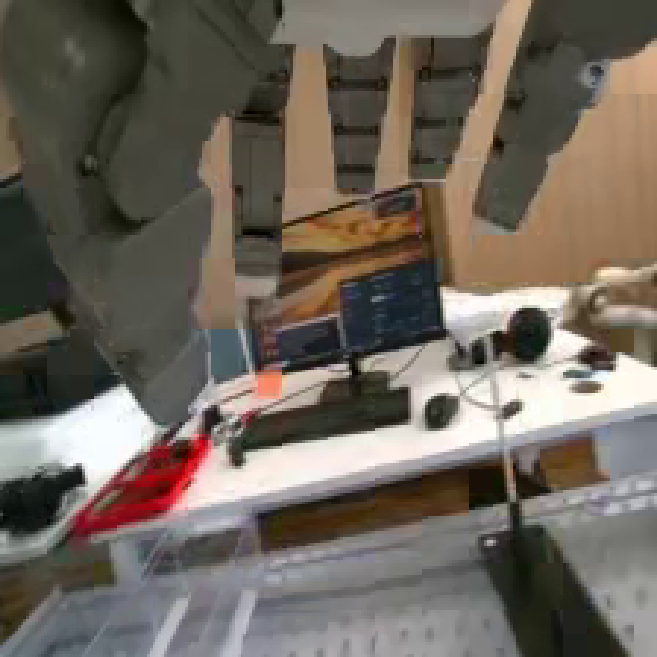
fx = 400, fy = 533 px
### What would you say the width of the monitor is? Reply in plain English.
I'd put it at 17.3 inches.

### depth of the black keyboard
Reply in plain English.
That's 38.0 inches.

